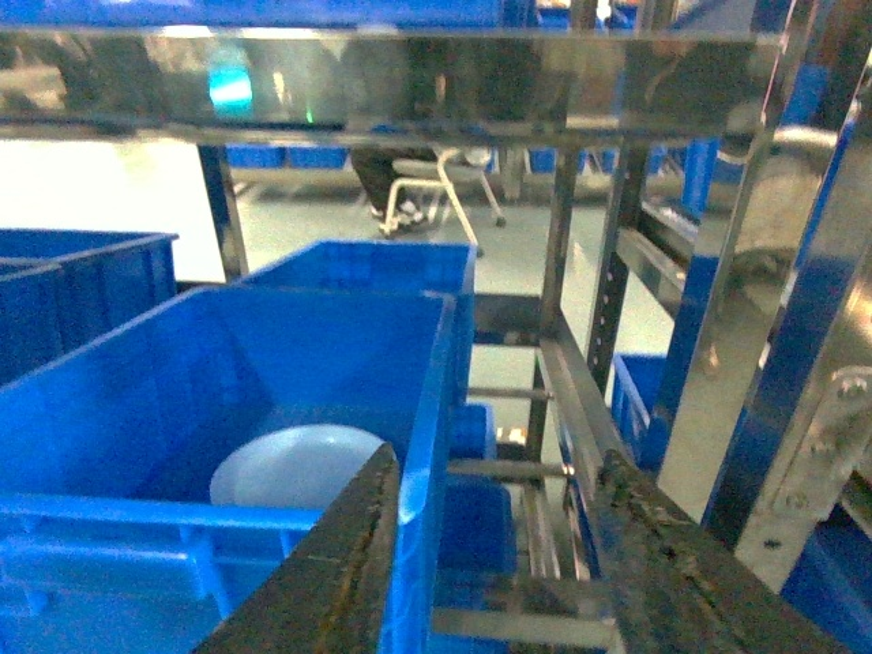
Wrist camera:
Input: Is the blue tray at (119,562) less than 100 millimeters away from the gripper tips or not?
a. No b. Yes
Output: a
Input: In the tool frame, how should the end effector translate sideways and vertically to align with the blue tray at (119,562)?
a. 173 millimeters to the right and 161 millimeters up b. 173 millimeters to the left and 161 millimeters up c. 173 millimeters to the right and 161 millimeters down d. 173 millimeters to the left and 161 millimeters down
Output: d
